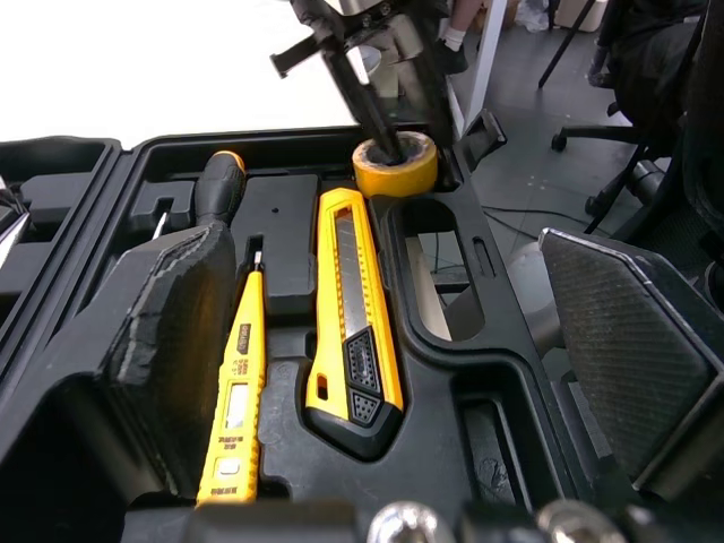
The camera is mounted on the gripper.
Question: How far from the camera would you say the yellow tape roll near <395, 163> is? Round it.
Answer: approximately 26 cm

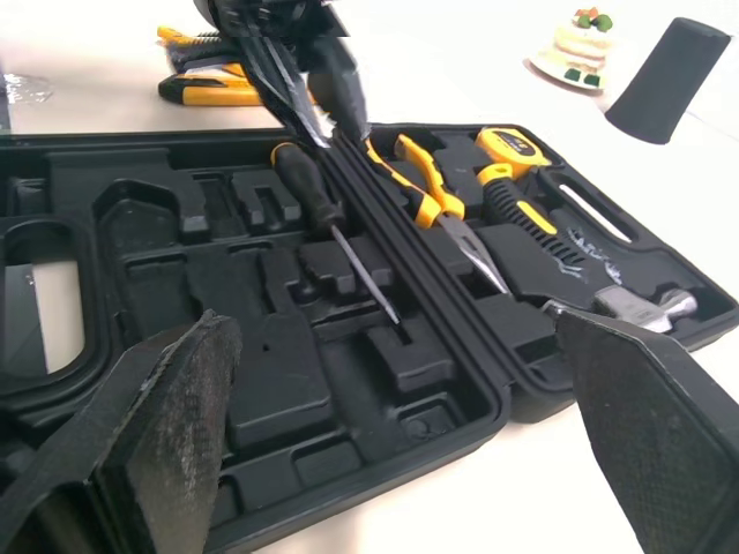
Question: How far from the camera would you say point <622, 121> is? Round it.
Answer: approximately 54 cm

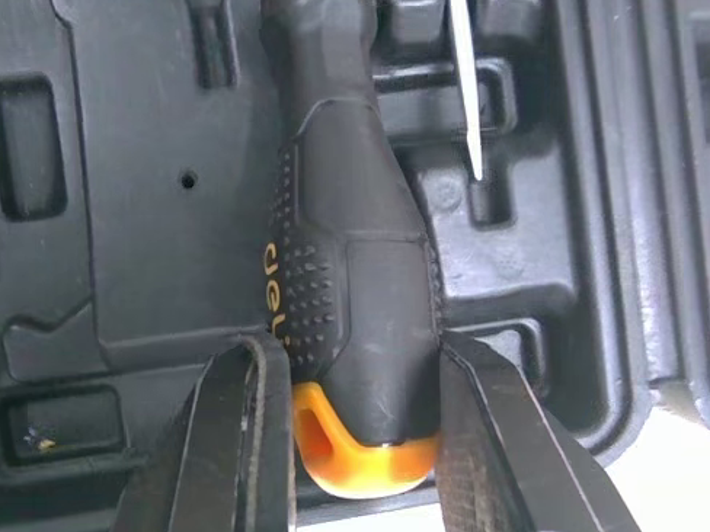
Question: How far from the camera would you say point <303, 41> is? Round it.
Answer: approximately 10 cm

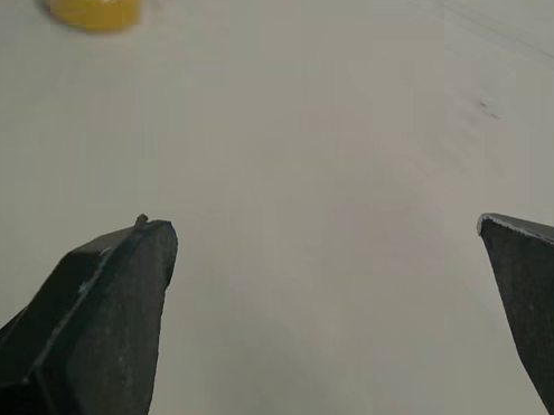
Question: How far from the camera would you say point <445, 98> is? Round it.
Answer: approximately 27 cm

